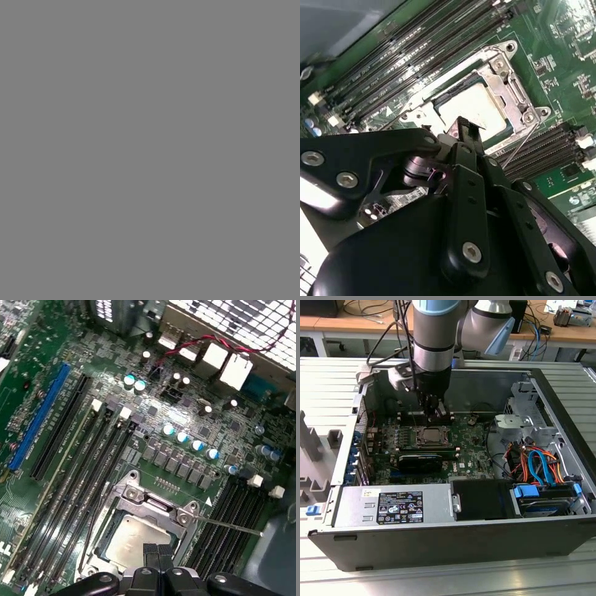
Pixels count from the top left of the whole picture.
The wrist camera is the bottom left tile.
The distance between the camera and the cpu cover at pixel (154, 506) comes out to 19.1 cm.
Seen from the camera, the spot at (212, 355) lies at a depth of 17.7 cm.
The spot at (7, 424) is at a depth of 14.5 cm.
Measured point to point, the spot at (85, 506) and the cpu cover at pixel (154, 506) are 5.4 cm apart.
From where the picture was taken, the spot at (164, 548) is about 15.2 cm away.
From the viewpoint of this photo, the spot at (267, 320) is 14.3 cm away.
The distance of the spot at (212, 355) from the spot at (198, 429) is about 5.8 cm.
